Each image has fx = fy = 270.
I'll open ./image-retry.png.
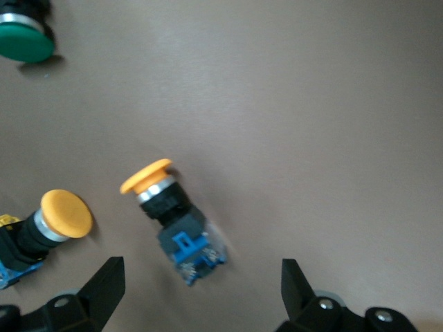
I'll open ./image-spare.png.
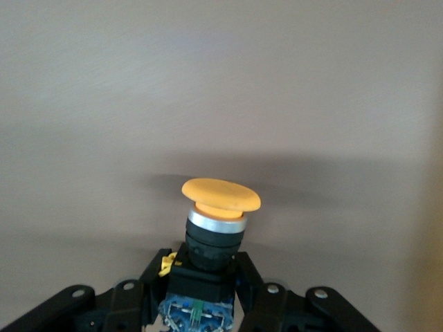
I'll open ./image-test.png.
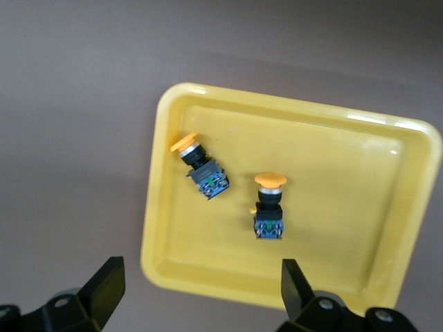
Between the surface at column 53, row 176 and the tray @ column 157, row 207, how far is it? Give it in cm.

My estimate is 15.5 centimetres.

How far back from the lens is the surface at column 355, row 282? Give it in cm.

36.7 centimetres or so.

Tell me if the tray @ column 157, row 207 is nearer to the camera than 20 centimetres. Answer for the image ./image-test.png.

No.

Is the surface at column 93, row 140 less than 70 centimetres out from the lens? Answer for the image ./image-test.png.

Yes.

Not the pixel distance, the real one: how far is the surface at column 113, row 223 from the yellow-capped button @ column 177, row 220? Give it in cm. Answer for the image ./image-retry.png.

Roughly 6.5 centimetres in a straight line.

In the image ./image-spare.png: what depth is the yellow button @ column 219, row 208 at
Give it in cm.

Depth: 11.7 centimetres.

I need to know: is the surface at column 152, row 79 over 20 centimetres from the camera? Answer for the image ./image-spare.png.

No.

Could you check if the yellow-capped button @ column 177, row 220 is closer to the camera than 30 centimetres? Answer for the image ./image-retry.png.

Yes.

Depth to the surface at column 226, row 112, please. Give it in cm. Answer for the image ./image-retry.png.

20.2 centimetres or so.

